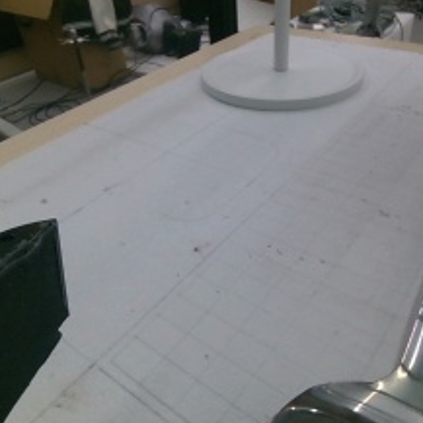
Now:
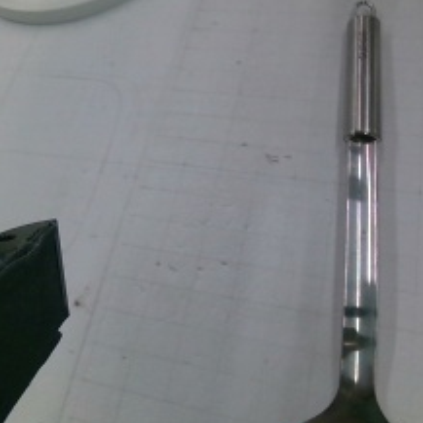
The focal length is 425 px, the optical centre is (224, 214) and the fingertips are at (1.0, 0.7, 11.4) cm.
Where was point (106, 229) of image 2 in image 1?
[237, 215]
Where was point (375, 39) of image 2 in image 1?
out of view
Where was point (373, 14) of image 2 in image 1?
out of view
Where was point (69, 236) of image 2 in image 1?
[207, 213]
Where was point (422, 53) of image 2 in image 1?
out of view
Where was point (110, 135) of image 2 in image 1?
[262, 169]
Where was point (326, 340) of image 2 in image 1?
[396, 336]
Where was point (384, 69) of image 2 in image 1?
out of view
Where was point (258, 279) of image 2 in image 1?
[348, 279]
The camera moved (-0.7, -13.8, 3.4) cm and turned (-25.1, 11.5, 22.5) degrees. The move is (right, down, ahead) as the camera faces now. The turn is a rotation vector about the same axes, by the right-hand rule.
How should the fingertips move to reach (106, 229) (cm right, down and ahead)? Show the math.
Same point in image 1: (237, 215)
Lens distortion: small
With the camera's turn undone = (237, 215) rotated by (25.1, -11.5, -22.5) degrees = (108, 32)
Disparity in y = 32 - 229 = -197 px
Pixels from centre = 32 - 214 = -182 px
Depth = (focal length * move down - pixels from centre * move ahead) / disparity = (425 * (-13.8) - (-182) * 3.4) / (-197) = (-5865 - (-618.8)) / (-197) = -5246.2 / (-197) = 26.6 cm
Right of the camera = (x - centre x) * depth / focal length = (106 - 224) * 26.6 / 425 = -7.4 cm
Down from the camera = (y - centre y) * depth / focal length = (229 - 214) * 26.6 / 425 = 0.9 cm
From the fingertips = (right, down, depth) - fingertips = (-7.4, 0.9, 26.6) - (1.0, 0.7, 11.4) = (-8.4, 0.2, 15.2) cm
Would closing now pinch that exact spot? no
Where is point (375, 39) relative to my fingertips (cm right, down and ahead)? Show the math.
Same point in image 1: out of view, so can't triangulate
Estimated depth: about 29.2 cm
Right of the camera = (x - centre x) * depth / focal length = (375 - 224) * 29.2 / 425 = 10.4 cm
Down from the camera = (y - centre y) * depth / focal length = (39 - 214) * 29.2 / 425 = -12.0 cm
From the fingertips = (right, down, depth) - fingertips = (10.4, -12.0, 29.2) - (1.0, 0.7, 11.4) = (9.4, -12.7, 17.8) cm
Would closing now pinch that exact spot? no
